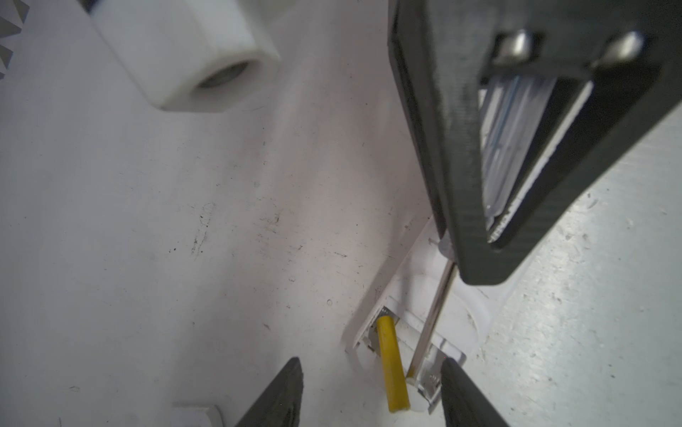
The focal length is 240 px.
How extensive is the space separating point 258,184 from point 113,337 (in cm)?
15.9

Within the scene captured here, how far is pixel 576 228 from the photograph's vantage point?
132 millimetres

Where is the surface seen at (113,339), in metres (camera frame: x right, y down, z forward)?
(-0.193, 0.076, 0.183)

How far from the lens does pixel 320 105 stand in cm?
16.9

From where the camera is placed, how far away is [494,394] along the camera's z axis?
132mm

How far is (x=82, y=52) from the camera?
22.2cm

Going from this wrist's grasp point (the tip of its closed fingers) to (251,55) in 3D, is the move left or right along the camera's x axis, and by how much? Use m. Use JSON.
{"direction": "left", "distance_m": 0.026}

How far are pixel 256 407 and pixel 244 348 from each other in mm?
112

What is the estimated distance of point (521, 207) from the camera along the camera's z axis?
0.072 metres

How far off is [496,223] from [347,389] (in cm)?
12.7

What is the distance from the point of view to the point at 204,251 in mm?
176

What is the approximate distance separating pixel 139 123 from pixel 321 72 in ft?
0.532

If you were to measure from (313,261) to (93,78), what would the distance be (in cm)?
26.2

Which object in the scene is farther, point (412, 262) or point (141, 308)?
point (141, 308)

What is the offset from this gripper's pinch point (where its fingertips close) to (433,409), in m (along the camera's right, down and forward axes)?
(0.039, 0.042, 0.042)

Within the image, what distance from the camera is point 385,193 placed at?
0.154m

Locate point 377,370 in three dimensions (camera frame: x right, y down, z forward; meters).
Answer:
(0.007, 0.078, 0.145)

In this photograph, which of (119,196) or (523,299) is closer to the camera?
(523,299)

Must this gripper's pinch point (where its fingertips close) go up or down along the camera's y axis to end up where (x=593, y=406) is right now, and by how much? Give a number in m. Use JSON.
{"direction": "down", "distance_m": 0.033}

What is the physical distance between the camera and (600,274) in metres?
0.128

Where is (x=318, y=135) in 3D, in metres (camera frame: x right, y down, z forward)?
(-0.032, -0.063, 0.167)

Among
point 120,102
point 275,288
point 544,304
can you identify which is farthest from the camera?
point 120,102

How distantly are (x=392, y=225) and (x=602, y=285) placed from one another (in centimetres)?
11.5

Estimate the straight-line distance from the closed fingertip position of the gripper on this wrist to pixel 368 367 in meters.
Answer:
0.058

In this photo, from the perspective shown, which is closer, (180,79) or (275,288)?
(180,79)

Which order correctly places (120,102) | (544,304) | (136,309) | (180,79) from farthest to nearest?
1. (120,102)
2. (136,309)
3. (544,304)
4. (180,79)

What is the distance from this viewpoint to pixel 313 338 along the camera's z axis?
0.504 ft
